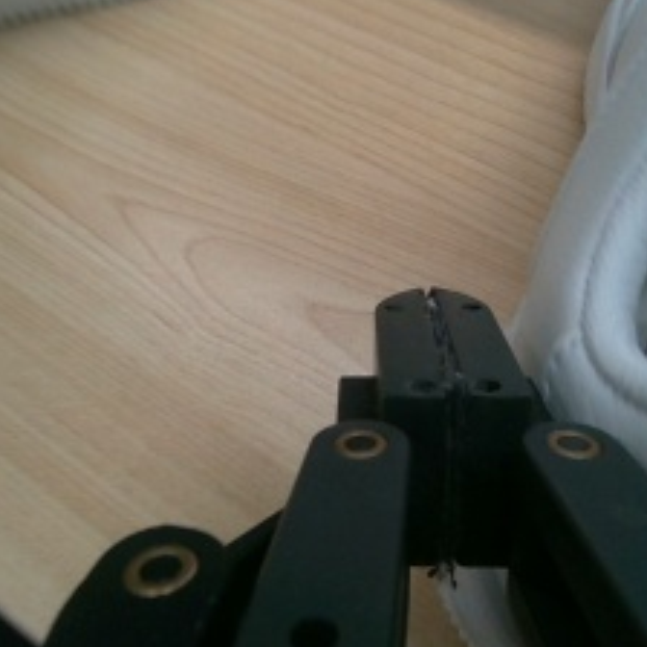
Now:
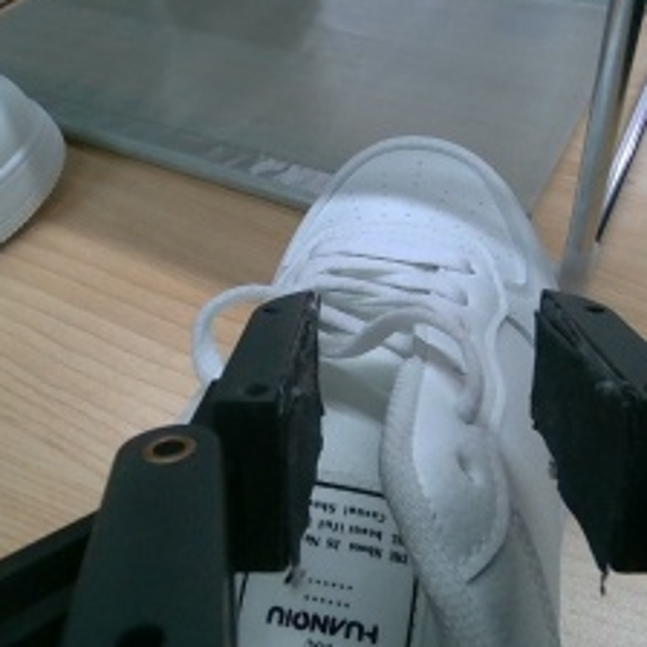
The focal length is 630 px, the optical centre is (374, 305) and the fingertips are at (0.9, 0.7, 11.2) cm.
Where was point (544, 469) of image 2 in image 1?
out of view
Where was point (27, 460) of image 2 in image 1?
[338, 170]
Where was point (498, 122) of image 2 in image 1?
out of view
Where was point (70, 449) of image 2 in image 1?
[385, 163]
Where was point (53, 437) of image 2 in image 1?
[361, 151]
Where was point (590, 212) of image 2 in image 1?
out of view
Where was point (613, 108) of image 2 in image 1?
out of view
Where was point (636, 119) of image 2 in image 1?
out of view
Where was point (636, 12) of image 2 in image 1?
out of view
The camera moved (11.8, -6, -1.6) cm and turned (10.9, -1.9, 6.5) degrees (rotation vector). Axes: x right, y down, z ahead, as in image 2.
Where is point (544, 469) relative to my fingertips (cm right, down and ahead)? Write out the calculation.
In image 1: out of view, so can't triangulate
Depth by eye ≈ 13.6 cm
Right of the camera = (x - centre x) · depth / focal length = (544 - 374) · 13.6 / 630 = 3.7 cm
Down from the camera = (y - centre y) · depth / focal length = (469 - 305) · 13.6 / 630 = 3.5 cm
Offset = (right, down, depth) - fingertips = (3.7, 3.5, 13.6) - (0.9, 0.7, 11.2) = (2.8, 2.8, 2.4) cm
Between the fingers? no
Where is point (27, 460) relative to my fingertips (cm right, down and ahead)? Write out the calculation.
In image 1: (338, 170)
Lens distortion: small
Corrected for the turn = (338, 170) rotated by (-10.9, 1.9, -6.5) degrees = (352, 295)
Shift in x = 352 - 27 = 325 px
Pixels from centre = 352 - 374 = -22 px
Depth = (focal length · move right - pixels from centre · move ahead) / shift = (630 · 11.8 - (-22) · (-1.6)) / 325 = (7434 - 35.2) / 325 = 7398.8 / 325 = 22.8 cm
Right of the camera ≈ -12.7 cm
Down from the camera ≈ 5.7 cm
Offset = (right, down, depth) - fingertips = (-12.7, 5.7, 22.8) - (0.9, 0.7, 11.2) = (-13.6, 5.0, 11.6) cm
Between the fingers? no
